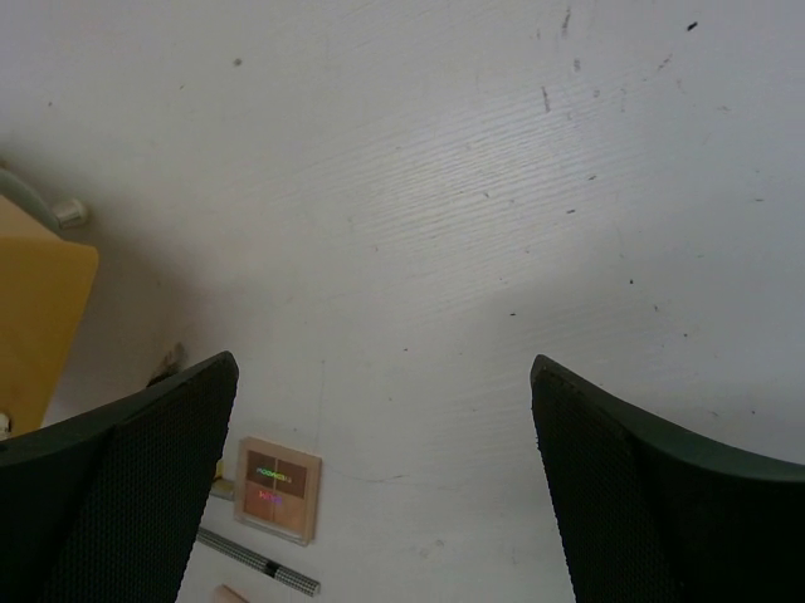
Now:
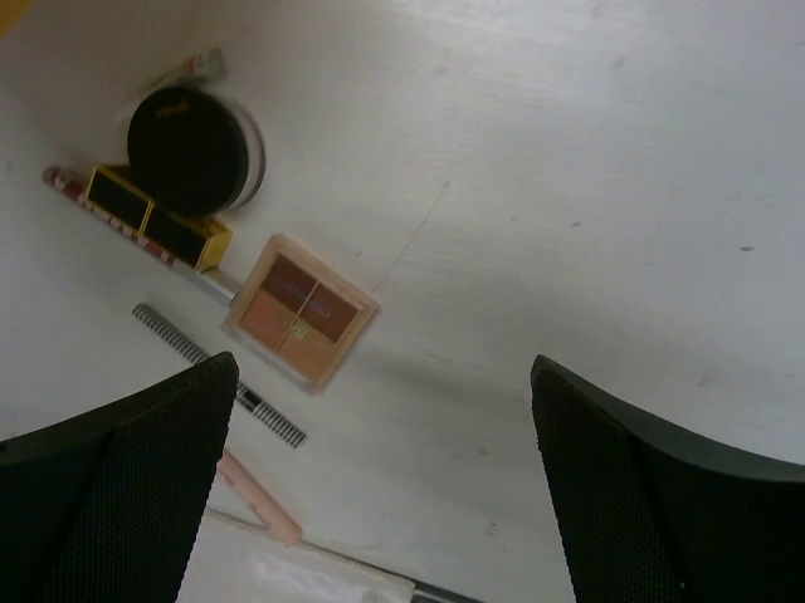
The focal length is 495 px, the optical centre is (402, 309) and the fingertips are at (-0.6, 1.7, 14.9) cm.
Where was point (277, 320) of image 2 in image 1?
[264, 498]
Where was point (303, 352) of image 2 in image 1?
[288, 514]
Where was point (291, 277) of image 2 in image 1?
[260, 463]
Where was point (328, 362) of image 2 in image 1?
[305, 515]
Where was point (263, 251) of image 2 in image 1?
[239, 453]
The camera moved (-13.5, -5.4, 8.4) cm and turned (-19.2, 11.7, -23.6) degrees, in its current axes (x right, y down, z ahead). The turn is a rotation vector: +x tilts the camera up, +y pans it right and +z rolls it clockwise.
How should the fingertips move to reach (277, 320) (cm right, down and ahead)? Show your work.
In image 1: (264, 498)
Lens distortion: small
With the camera's turn undone = (264, 498) rotated by (19.2, -11.7, 23.6) degrees = (124, 243)
Disparity in x = 124 − 277 = -153 px
Pixels from centre = 124 − 402 = -278 px
Depth = (focal length × move right − pixels from centre × move ahead) / disparity = (495 × (-13.5) − (-278) × 8.4) / (-153) = (-6682.5 − (-2335.2)) / (-153) = -4347.3 / (-153) = 28.4 cm
Right of the camera = (x − centre x) × depth / focal length = (277 − 402) × 28.4 / 495 = -7.2 cm
Down from the camera = (y − centre y) × depth / focal length = (320 − 309) × 28.4 / 495 = 0.6 cm
From the fingertips = (right, down, depth) − fingertips = (-7.2, 0.6, 28.4) − (-0.6, 1.7, 14.9) = (-6.6, -1.1, 13.5) cm
Is that point where the fingertips would close? no
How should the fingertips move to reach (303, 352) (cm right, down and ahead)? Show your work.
In image 1: (288, 514)
Lens distortion: small
With the camera's turn undone = (288, 514) rotated by (19.2, -11.7, 23.6) degrees = (145, 267)
Disparity in x = 145 − 303 = -158 px
Pixels from centre = 145 − 402 = -257 px
Depth = (focal length × move right − pixels from centre × move ahead) / disparity = (495 × (-13.5) − (-257) × 8.4) / (-158) = (-6682.5 − (-2158.8)) / (-158) = -4523.7 / (-158) = 28.6 cm
Right of the camera = (x − centre x) × depth / focal length = (303 − 402) × 28.6 / 495 = -5.7 cm
Down from the camera = (y − centre y) × depth / focal length = (352 − 309) × 28.6 / 495 = 2.5 cm
From the fingertips = (right, down, depth) − fingertips = (-5.7, 2.5, 28.6) − (-0.6, 1.7, 14.9) = (-5.1, 0.8, 13.7) cm
Is that point where the fingertips would close? no
